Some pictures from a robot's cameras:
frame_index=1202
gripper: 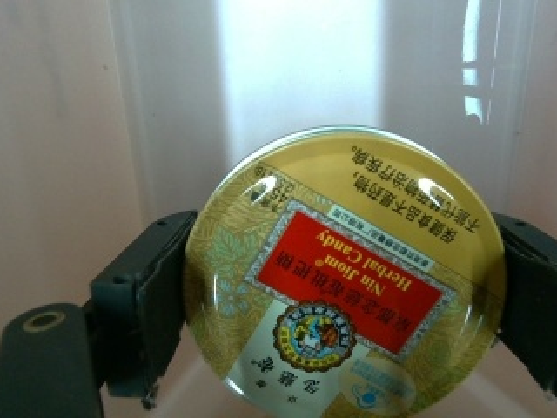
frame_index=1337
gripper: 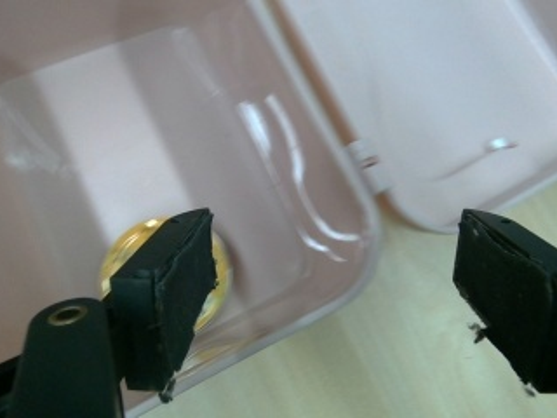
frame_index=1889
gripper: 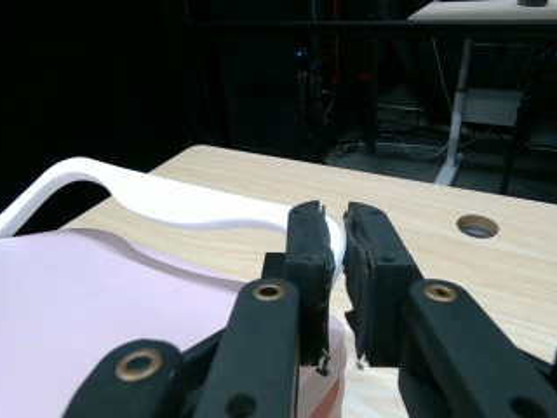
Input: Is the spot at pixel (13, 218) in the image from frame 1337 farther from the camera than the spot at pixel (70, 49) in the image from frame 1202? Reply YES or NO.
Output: YES
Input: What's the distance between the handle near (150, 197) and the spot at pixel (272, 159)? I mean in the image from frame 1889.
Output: 21.4 in
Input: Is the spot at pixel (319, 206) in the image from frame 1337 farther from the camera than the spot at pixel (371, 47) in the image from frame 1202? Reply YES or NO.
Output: YES
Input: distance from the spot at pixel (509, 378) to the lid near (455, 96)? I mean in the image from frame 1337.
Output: 7.4 in
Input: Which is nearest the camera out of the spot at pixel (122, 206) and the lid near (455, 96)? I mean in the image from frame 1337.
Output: the lid near (455, 96)
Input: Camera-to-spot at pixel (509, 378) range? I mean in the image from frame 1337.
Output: 9.4 in
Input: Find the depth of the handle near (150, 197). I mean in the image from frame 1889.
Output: 5.9 in
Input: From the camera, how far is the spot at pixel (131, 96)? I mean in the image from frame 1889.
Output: 51.3 in
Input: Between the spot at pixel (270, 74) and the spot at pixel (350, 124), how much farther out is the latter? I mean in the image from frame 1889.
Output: 17.1 in
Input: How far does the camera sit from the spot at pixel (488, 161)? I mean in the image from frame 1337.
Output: 6.6 in
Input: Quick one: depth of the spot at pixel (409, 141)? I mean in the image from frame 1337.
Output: 6.4 in
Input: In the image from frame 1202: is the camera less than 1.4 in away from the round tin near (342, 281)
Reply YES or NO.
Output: NO
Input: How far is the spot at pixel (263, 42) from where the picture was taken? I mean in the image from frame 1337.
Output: 5.8 in
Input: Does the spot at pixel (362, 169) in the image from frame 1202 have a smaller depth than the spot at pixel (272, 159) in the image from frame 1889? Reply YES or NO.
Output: YES
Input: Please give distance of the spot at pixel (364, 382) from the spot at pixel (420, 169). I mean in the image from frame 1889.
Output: 64.5 in
